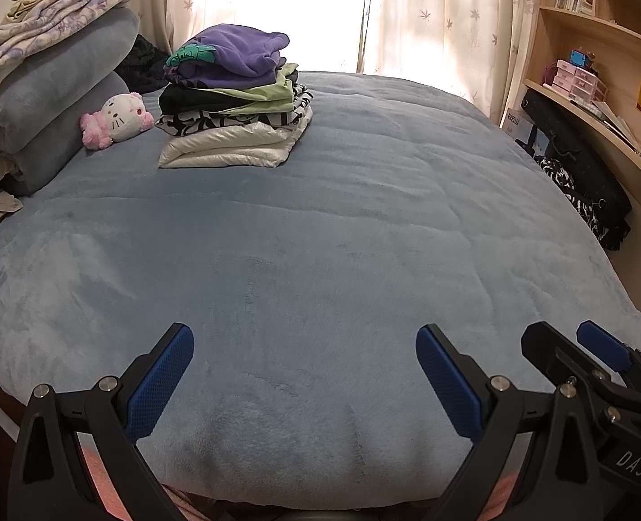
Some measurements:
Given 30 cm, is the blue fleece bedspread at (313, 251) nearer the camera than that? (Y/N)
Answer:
N
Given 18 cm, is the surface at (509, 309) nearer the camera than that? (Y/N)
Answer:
N
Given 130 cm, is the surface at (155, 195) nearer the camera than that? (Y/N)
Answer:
Y
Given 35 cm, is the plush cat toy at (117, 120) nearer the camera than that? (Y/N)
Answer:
N
